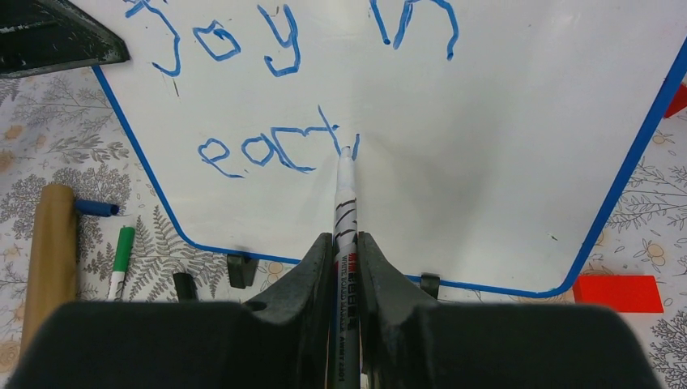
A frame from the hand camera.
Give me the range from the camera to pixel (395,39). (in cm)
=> 16 centimeters
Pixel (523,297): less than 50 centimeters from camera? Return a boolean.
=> true
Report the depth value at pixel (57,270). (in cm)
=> 31 centimeters
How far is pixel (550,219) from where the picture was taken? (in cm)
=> 20 centimeters
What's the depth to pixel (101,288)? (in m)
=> 0.32 meters
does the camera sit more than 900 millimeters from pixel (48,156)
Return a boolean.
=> false
